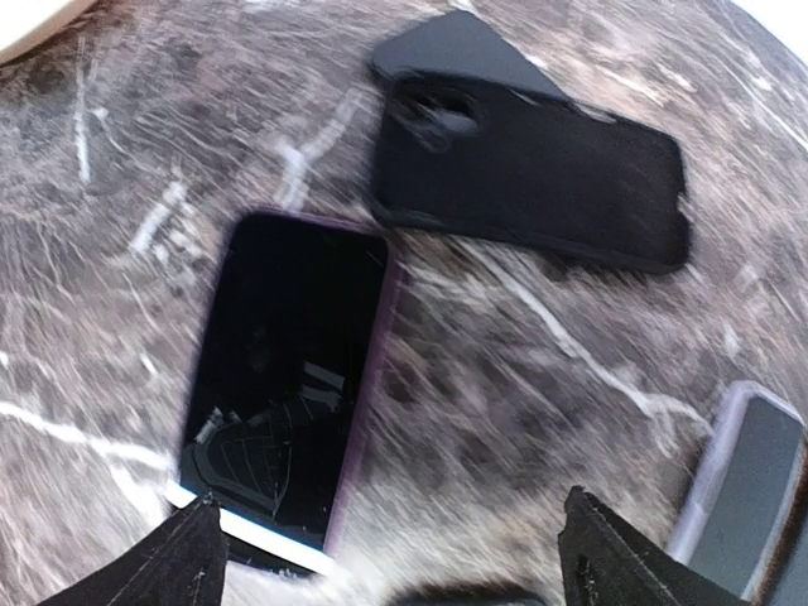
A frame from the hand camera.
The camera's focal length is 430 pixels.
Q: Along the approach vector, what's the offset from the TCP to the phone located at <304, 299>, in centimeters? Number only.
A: 9.1
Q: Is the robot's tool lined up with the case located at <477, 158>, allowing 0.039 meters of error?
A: Nope.
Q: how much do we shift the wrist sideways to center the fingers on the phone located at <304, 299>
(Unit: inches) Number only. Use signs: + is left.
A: 1.4
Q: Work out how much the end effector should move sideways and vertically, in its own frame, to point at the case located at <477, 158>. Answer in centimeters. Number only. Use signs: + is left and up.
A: (-3.5, 6.8)
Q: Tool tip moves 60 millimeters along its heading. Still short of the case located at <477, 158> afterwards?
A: Yep.
